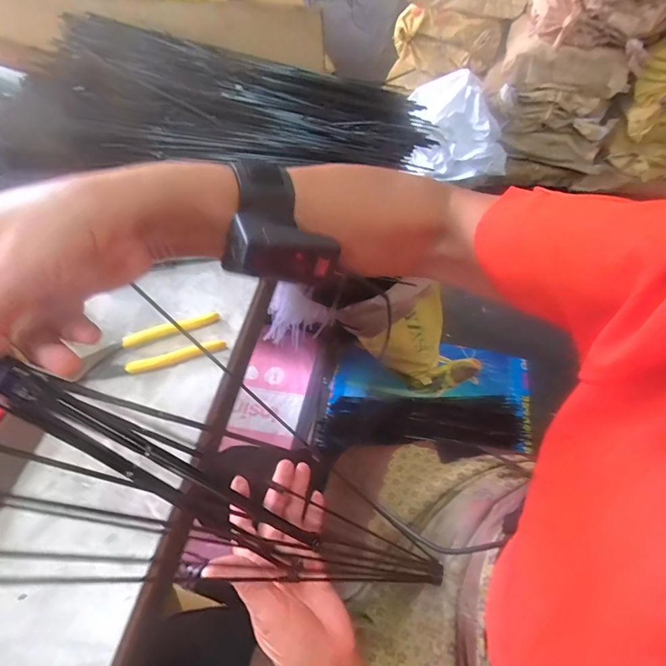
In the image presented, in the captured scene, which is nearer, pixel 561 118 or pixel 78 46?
pixel 78 46

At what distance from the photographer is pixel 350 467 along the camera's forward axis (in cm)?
55.4

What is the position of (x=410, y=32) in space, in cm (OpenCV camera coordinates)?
(34.2, -132.7, 175.8)

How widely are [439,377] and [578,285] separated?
1.071 meters

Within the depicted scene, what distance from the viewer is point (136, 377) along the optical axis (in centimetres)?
42.8

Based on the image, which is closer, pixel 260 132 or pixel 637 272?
pixel 637 272

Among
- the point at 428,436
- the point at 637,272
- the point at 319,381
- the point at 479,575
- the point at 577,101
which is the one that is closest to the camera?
the point at 637,272

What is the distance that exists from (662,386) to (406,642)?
378 millimetres

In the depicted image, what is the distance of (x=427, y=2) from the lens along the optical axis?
5.526 feet

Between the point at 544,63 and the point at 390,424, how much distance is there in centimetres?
145.3

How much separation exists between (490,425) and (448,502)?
724mm

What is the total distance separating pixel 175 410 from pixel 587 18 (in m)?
1.795

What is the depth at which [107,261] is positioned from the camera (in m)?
0.210

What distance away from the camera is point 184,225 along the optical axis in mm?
235

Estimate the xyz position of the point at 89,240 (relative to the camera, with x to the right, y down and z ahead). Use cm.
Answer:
(-12.1, -4.6, 19.8)

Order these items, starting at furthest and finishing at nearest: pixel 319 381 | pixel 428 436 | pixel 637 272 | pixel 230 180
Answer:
1. pixel 319 381
2. pixel 428 436
3. pixel 230 180
4. pixel 637 272

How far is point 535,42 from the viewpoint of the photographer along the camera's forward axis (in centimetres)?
147.3

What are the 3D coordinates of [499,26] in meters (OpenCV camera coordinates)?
(0.685, -1.260, 1.635)

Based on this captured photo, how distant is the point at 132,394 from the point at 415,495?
0.344m

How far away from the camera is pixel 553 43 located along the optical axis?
143.9cm

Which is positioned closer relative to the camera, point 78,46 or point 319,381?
point 78,46

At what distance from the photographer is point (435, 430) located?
111.2 cm

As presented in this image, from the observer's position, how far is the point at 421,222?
28.3 cm
